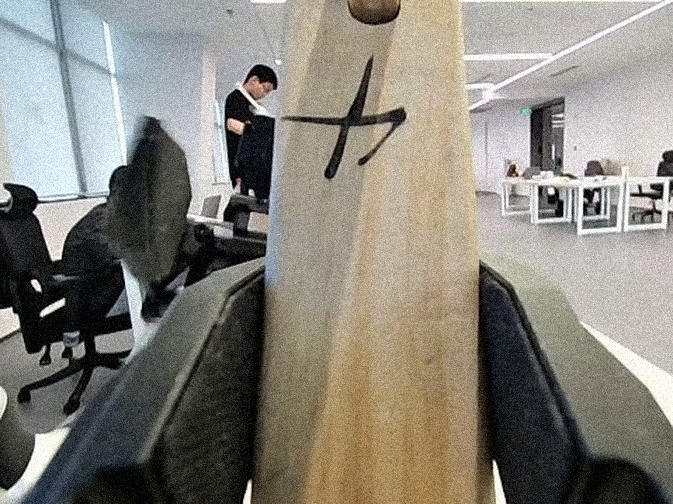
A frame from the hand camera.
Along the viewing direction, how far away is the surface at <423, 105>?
about 3.4 inches
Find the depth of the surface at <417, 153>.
about 3.3 inches
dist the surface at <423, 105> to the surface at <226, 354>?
about 2.4 inches
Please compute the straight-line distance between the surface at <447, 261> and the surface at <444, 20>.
about 2.0 inches
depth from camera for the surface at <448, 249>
about 3.2 inches
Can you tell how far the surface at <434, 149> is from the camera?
about 3.3 inches
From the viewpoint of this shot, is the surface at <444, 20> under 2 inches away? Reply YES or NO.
NO
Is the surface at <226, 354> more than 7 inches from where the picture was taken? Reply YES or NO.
NO
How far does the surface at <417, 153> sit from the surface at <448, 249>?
about 0.8 inches
